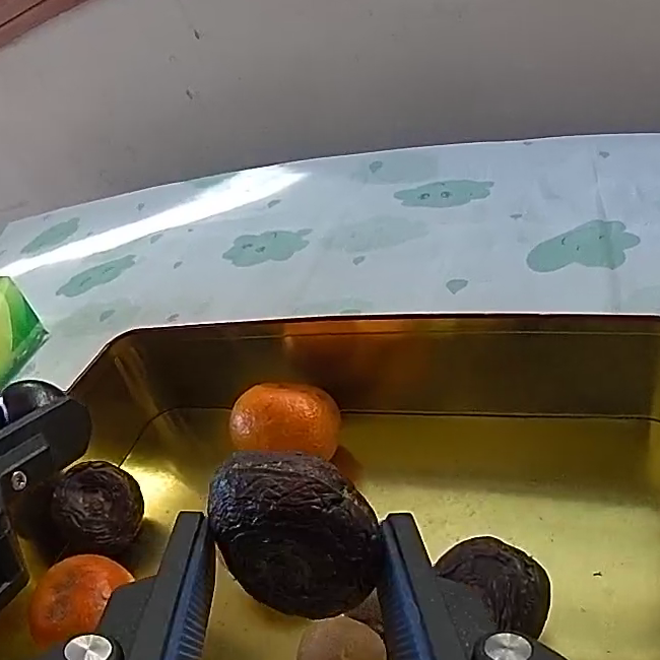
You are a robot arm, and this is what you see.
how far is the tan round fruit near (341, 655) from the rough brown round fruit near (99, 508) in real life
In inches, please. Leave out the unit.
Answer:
4.6
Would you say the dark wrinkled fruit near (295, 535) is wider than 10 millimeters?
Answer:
Yes.
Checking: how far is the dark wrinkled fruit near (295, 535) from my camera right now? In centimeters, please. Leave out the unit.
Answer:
10.8
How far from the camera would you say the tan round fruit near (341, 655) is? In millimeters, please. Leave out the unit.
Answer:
159
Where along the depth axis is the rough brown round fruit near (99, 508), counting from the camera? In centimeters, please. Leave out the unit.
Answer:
23.0
